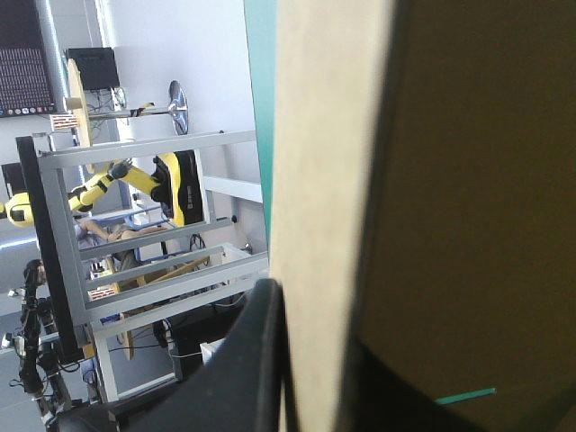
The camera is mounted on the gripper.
Tell me the distance between the camera and the spot at (94, 15).
A: 5.43 metres
B: 3.57 metres
Answer:
A
What's the camera's distance to the spot at (73, 127)?
A: 3.18 metres
B: 1.85 metres
Answer:
A
I'd like the distance from the camera to the spot at (175, 274).
A: 1.71 metres
B: 2.83 metres
Answer:
B
What's the distance between the spot at (99, 322) and the spot at (171, 37)?
A: 2.30 metres
B: 1.08 metres
C: 0.51 metres
Answer:
A
